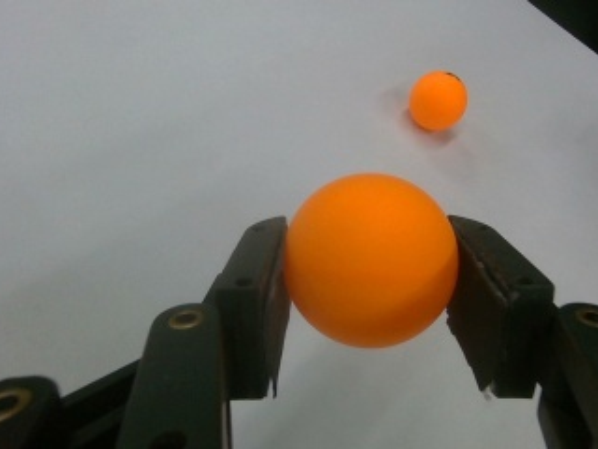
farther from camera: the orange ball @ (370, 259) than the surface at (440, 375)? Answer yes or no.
no
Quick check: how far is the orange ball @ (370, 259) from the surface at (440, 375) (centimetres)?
approx 15.8 cm
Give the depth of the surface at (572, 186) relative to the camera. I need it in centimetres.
That's 30.0 cm.
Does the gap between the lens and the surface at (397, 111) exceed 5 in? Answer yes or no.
yes
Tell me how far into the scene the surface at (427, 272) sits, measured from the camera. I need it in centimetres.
6.9 cm from the camera.
